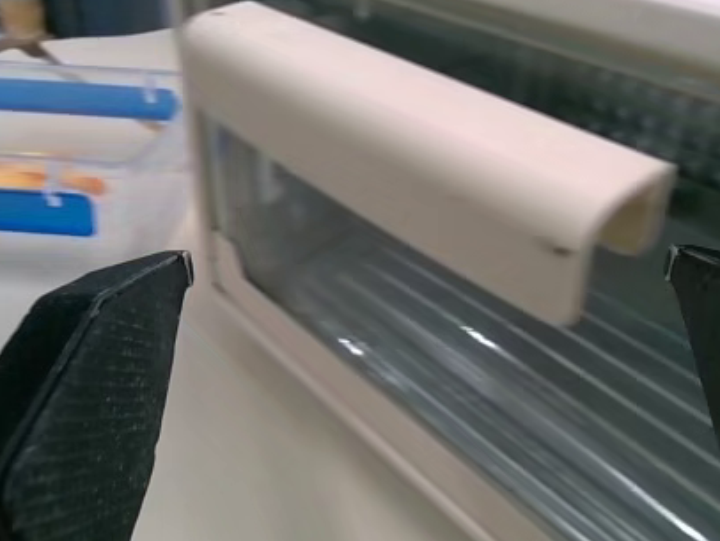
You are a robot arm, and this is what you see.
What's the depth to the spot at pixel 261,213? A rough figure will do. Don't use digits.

Twenty-eight centimetres

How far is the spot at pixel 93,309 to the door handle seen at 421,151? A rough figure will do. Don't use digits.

Eight centimetres

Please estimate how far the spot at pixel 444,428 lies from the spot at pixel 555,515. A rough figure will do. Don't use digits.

Four centimetres

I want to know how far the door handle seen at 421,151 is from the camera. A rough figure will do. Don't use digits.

Fourteen centimetres

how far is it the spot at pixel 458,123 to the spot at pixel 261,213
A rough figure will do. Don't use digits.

Sixteen centimetres

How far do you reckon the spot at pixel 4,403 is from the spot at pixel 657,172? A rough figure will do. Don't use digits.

Ten centimetres

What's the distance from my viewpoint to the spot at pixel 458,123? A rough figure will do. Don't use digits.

Fourteen centimetres

